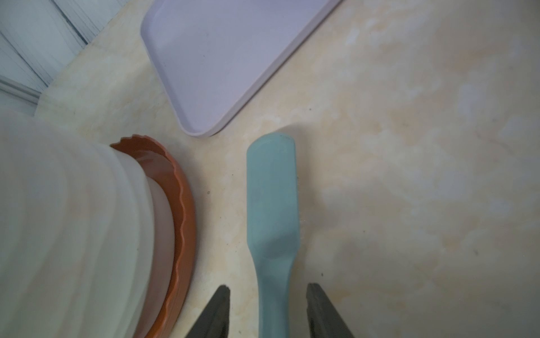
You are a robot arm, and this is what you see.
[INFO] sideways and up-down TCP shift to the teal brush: Right 0.2 cm; up 3.4 cm.
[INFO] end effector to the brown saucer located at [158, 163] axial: 10.9 cm.
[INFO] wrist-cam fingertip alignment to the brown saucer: Left 10.9 cm; up 1.5 cm.
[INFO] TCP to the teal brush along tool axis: 2.8 cm.
